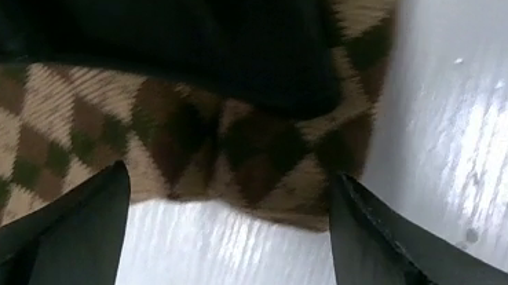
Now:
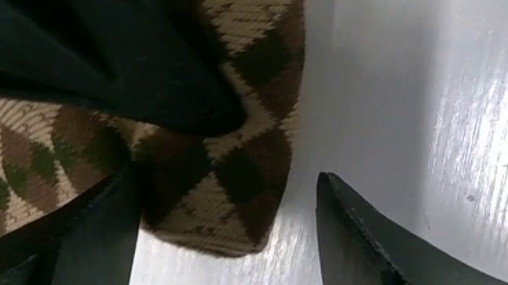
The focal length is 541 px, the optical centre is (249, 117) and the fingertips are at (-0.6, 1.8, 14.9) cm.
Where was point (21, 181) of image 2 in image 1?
[88, 149]
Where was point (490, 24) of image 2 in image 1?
out of view
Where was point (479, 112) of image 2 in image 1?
out of view
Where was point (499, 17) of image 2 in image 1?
out of view
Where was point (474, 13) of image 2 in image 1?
out of view
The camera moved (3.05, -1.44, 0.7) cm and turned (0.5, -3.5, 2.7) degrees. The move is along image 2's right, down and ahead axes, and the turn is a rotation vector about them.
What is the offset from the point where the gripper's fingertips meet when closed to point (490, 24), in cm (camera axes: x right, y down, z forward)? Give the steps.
Match in image 1: out of view, so can't triangulate
Depth by eye ≈ 14.6 cm
Right of the camera = (x − centre x) × depth / focal length = (490 − 249) × 14.6 / 541 = 6.5 cm
Down from the camera = (y − centre y) × depth / focal length = (24 − 117) × 14.6 / 541 = -2.5 cm
From the fingertips = (right, down, depth) − fingertips = (6.5, -2.5, 14.6) − (-0.6, 1.8, 14.9) = (7.1, -4.3, -0.3) cm
Would closing now pinch that exact spot? no
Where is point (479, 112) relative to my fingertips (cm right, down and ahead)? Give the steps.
Match in image 1: out of view, so can't triangulate
Depth by eye ≈ 15.0 cm
Right of the camera = (x − centre x) × depth / focal length = (479 − 249) × 15.0 / 541 = 6.4 cm
Down from the camera = (y − centre y) × depth / focal length = (112 − 117) × 15.0 / 541 = -0.1 cm
From the fingertips = (right, down, depth) − fingertips = (6.4, -0.1, 15.0) − (-0.6, 1.8, 14.9) = (7.0, -1.9, 0.1) cm
Would closing now pinch that exact spot? no
